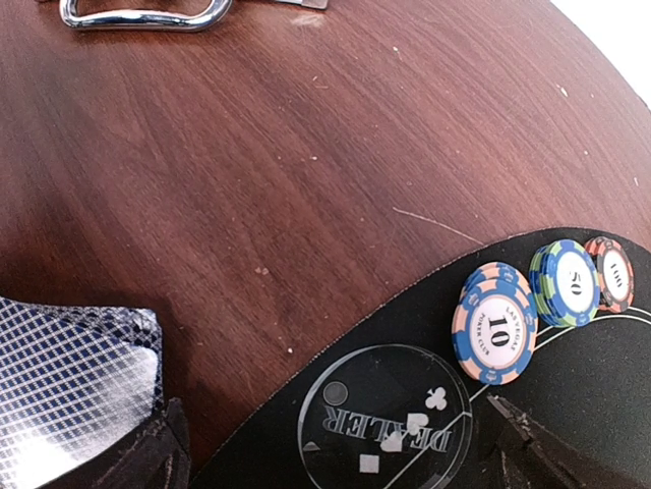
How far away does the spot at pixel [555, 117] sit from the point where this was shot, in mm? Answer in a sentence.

The estimated depth of the spot at pixel [555, 117] from the camera is 186 mm.

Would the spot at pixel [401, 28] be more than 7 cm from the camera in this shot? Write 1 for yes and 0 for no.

1

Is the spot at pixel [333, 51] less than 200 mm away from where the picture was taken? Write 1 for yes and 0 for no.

1

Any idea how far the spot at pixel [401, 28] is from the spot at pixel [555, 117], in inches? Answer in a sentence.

The spot at pixel [401, 28] and the spot at pixel [555, 117] are 4.6 in apart.

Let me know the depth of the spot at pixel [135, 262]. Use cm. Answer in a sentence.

In this image, the depth of the spot at pixel [135, 262] is roughly 10.9 cm.

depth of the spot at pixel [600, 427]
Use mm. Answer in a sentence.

The spot at pixel [600, 427] appears at a camera distance of 122 mm.

